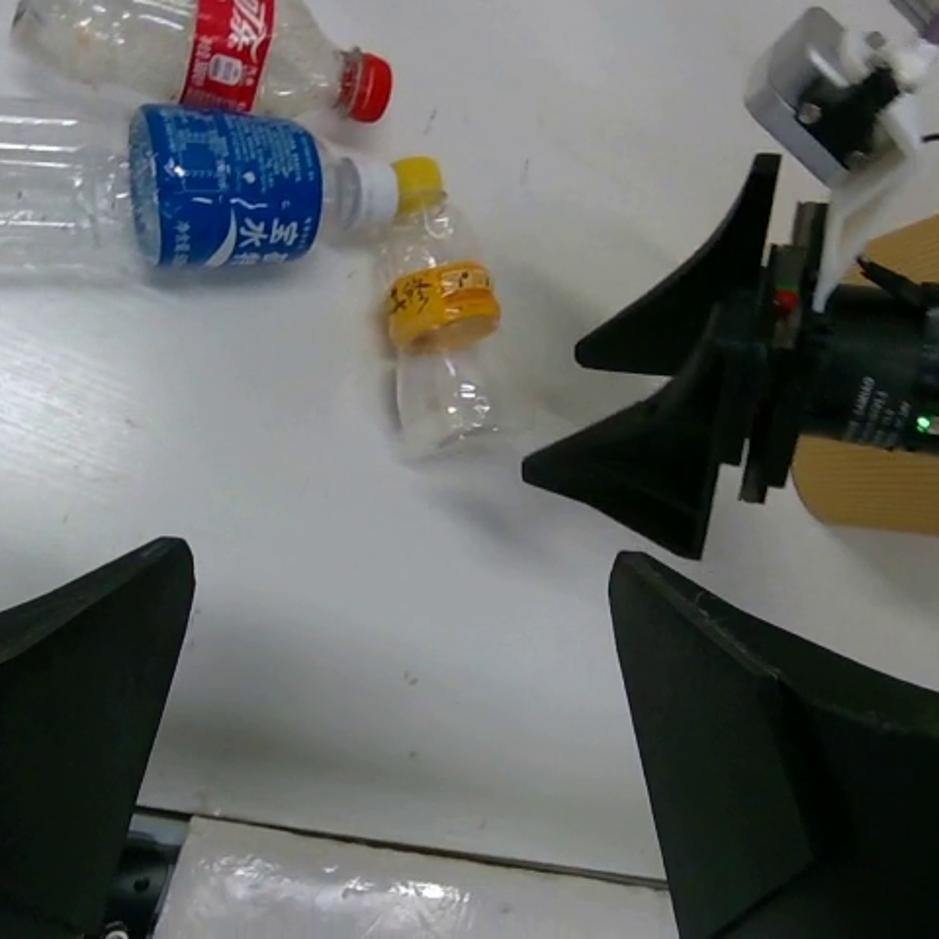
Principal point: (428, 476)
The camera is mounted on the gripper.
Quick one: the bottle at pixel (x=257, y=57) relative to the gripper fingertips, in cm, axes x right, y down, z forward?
(-6.5, -19.1, 16.7)
